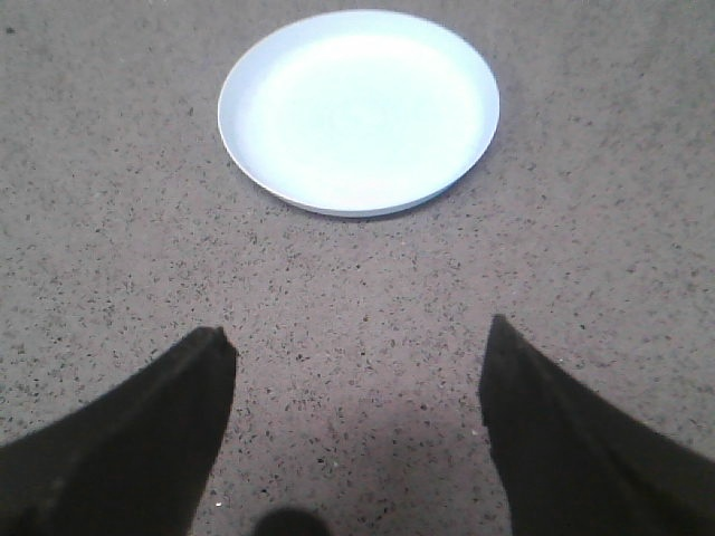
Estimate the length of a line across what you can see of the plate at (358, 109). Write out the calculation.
Physical size: about 18.2 cm
Edge pixels: (218, 113), (498, 113)
Size in pixels = 498 - 218 = 280 px
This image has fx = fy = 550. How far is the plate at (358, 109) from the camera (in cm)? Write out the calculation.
Depth = focal length * physical size / size in pixels = 550 * 18.2 / 280 = 35.8 cm
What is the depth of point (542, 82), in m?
0.390
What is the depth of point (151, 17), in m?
0.450
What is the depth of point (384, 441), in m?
0.263
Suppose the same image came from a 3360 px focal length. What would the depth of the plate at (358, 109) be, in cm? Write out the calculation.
Depth = focal length * physical size / size in pixels = 3360 * 18.2 / 280 = 218.4 cm
